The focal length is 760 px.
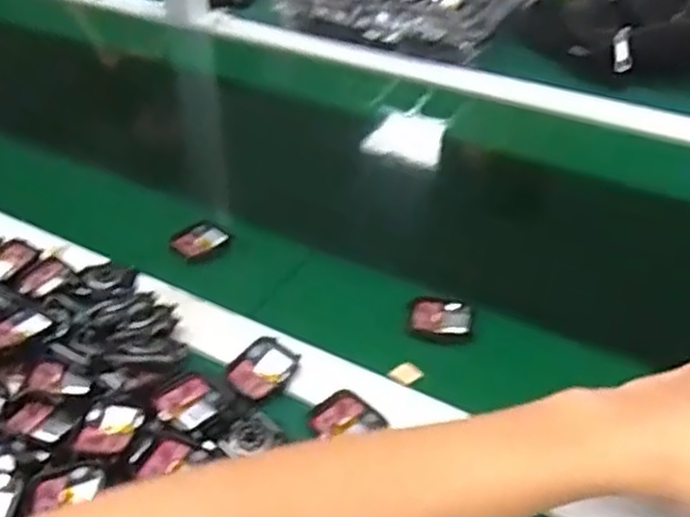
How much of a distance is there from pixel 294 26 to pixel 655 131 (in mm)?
441

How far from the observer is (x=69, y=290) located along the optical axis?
1.766ft

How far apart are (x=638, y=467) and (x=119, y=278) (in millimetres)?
374

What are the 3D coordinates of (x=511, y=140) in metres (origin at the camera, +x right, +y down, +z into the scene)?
(0.331, -0.235, 1.534)

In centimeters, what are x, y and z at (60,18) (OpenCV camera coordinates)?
(-59.9, -50.5, 158.1)

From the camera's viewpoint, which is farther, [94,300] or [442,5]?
[442,5]

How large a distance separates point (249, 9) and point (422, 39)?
0.265 metres

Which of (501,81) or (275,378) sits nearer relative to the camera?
(275,378)

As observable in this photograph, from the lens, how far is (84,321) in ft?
1.670

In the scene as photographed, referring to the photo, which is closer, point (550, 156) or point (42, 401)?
point (42, 401)

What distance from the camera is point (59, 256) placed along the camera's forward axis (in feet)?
1.896

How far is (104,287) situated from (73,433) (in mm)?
141

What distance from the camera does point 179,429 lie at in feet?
1.437

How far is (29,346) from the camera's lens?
47.9 centimetres

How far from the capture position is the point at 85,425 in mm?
439

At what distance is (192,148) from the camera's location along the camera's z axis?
115.8cm

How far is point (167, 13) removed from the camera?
3.109 ft

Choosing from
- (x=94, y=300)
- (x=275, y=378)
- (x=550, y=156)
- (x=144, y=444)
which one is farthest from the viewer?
(x=550, y=156)

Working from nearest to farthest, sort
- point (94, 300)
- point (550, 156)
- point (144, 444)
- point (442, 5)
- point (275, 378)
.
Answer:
1. point (144, 444)
2. point (275, 378)
3. point (94, 300)
4. point (442, 5)
5. point (550, 156)

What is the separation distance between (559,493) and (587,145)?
4.375ft

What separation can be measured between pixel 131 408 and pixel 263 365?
88 millimetres

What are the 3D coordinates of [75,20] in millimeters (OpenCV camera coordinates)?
(-571, -504, 1593)

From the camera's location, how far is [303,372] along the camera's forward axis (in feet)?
1.594
